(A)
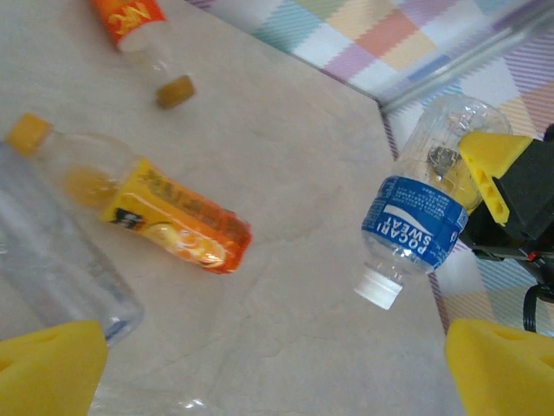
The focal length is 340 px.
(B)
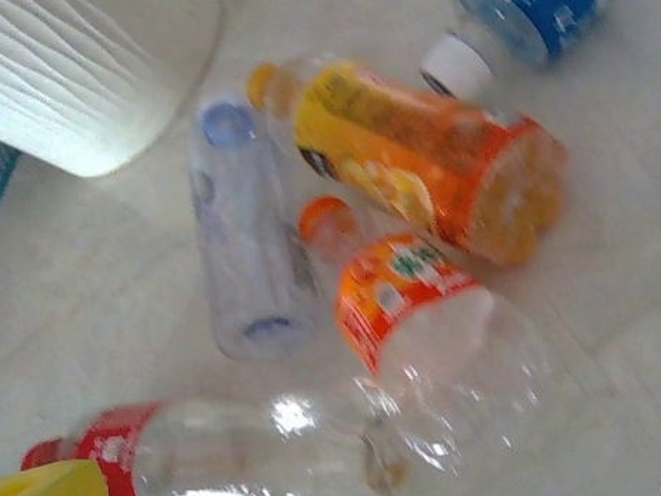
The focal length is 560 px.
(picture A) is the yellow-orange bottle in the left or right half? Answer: left
